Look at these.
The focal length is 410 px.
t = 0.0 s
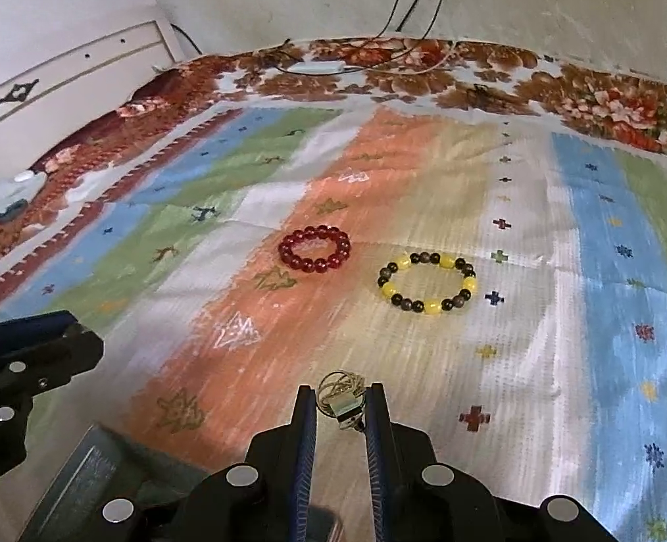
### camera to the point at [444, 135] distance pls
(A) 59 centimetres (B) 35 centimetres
(A) 59 centimetres

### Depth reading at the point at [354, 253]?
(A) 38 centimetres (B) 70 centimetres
(A) 38 centimetres

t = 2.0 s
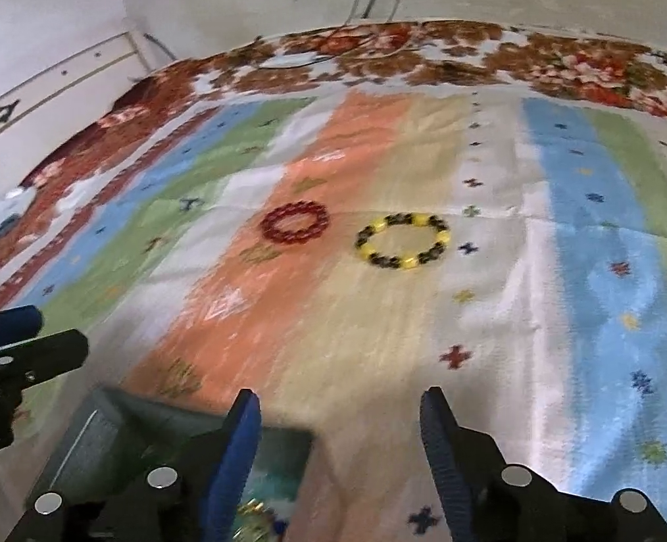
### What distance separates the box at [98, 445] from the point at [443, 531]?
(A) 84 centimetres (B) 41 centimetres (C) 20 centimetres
(C) 20 centimetres

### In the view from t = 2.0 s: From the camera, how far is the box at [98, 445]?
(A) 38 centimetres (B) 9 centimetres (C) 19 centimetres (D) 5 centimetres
(C) 19 centimetres

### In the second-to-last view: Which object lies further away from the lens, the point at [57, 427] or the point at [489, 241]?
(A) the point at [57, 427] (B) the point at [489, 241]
(B) the point at [489, 241]

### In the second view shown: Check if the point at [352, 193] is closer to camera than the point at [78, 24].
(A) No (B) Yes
(B) Yes

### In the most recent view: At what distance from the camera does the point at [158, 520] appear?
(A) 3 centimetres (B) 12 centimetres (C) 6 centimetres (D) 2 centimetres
(C) 6 centimetres

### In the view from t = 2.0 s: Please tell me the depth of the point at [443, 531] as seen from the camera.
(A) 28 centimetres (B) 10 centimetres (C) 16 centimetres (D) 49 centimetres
(C) 16 centimetres

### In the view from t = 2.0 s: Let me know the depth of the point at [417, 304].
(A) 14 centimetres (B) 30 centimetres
(B) 30 centimetres

